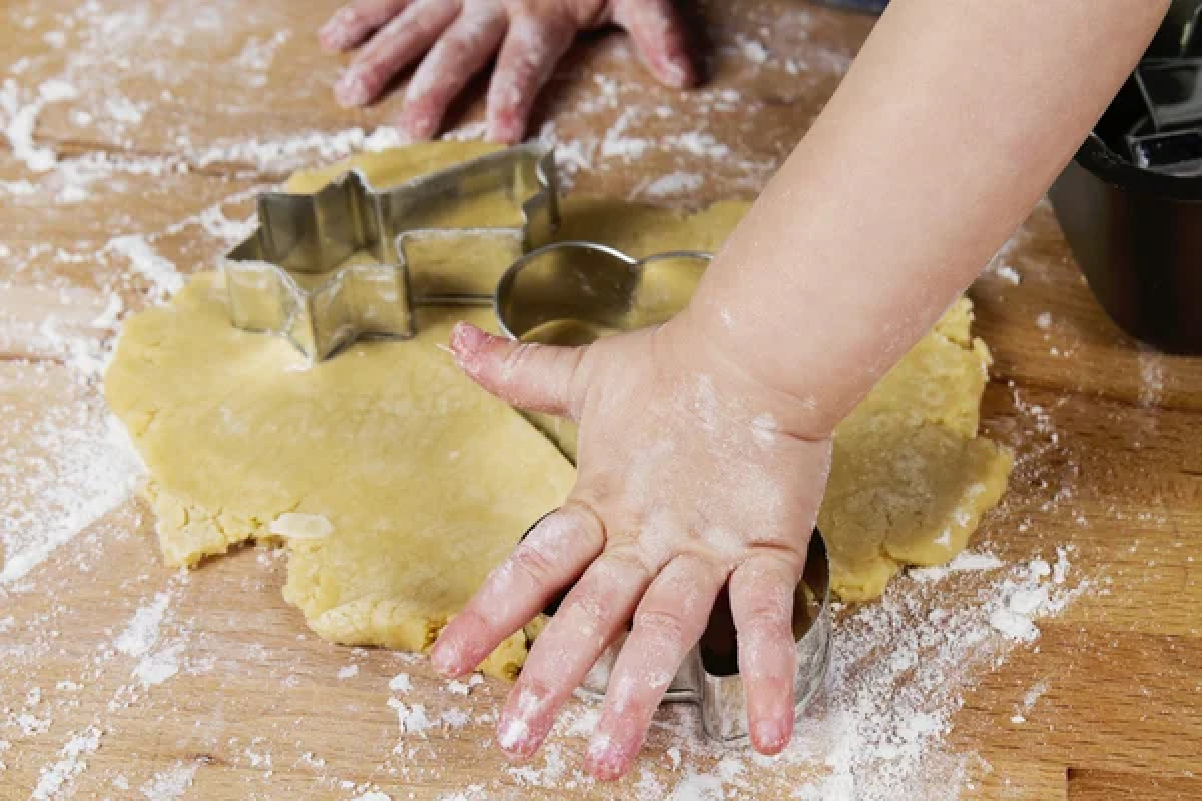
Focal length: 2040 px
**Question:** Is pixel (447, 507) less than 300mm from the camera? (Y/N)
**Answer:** N.

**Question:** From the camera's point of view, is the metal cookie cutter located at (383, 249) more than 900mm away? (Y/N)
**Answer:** N.

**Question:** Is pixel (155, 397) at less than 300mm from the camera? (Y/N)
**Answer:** N.

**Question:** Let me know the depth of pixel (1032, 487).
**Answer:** 470mm.

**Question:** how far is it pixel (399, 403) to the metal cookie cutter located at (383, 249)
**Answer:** 59mm.

